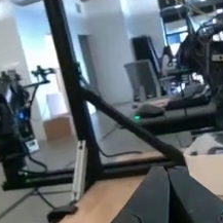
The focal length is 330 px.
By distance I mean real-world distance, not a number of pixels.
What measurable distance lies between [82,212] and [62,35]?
0.400 m

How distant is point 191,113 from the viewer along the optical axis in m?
1.065

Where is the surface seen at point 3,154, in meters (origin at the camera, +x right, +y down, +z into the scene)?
(-0.286, 0.116, 0.909)

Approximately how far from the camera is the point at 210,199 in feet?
0.256

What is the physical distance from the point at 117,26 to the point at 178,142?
4.692 m

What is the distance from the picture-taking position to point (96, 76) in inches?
218.77

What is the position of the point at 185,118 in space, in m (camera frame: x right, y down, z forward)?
(0.239, 0.023, 1.055)

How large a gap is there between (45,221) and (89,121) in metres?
0.256

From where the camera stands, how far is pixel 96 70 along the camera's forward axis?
5554mm

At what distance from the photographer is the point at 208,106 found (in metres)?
1.100

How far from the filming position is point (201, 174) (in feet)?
1.918

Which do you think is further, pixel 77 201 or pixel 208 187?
pixel 77 201

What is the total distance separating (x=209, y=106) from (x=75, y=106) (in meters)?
0.503

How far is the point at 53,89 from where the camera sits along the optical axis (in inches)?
211.73

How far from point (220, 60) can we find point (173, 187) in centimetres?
50.2

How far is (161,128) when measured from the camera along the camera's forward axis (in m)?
1.074

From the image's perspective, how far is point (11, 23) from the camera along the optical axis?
5.152m

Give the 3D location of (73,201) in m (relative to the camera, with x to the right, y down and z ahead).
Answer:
(-0.080, 0.195, 0.720)

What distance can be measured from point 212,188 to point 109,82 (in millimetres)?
4980
